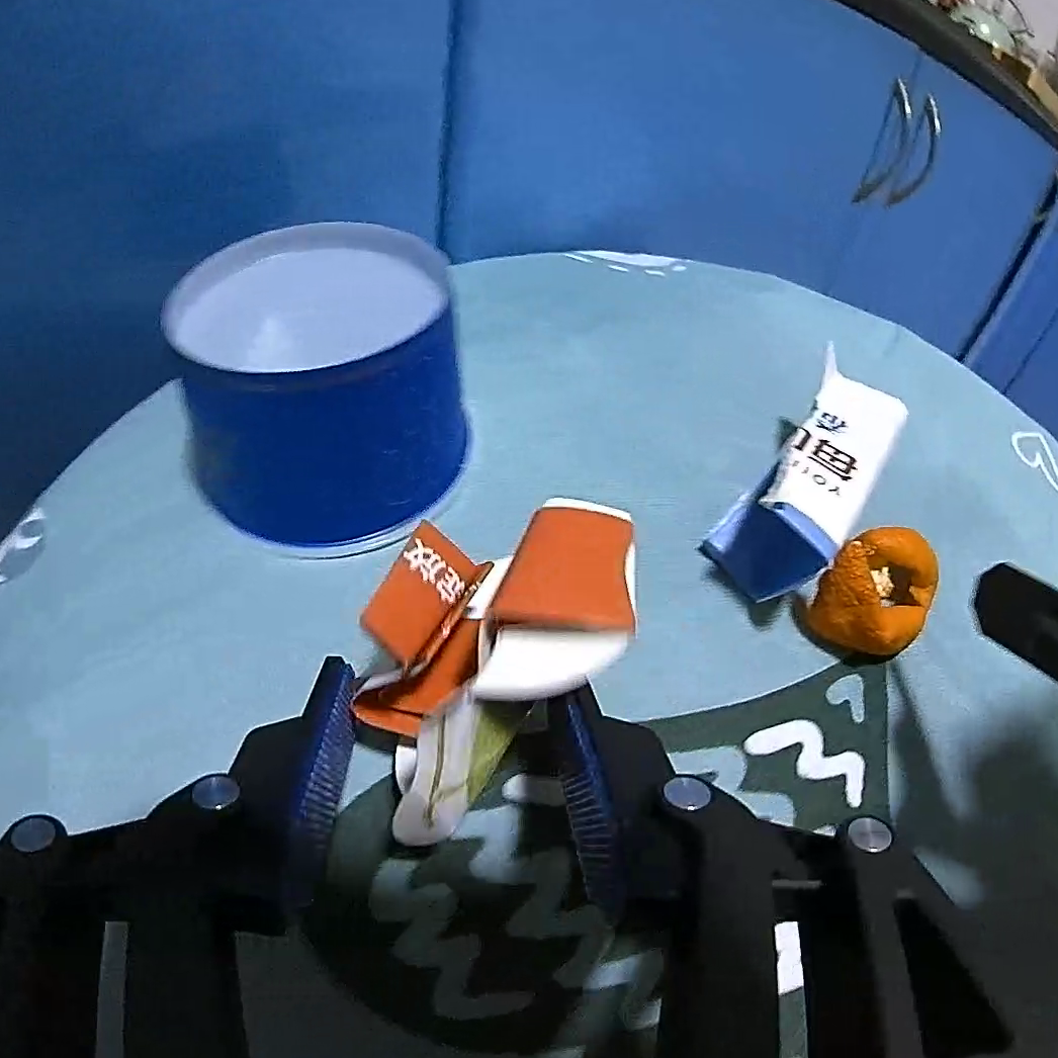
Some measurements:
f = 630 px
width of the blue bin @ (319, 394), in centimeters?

around 6.6 centimeters

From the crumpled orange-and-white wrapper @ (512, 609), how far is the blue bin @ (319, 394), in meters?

around 0.060 meters

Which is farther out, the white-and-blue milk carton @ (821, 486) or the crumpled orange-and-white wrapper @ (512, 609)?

the white-and-blue milk carton

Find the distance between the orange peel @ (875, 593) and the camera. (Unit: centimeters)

around 13.1 centimeters

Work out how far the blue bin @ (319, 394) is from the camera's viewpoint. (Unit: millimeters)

around 123 millimeters

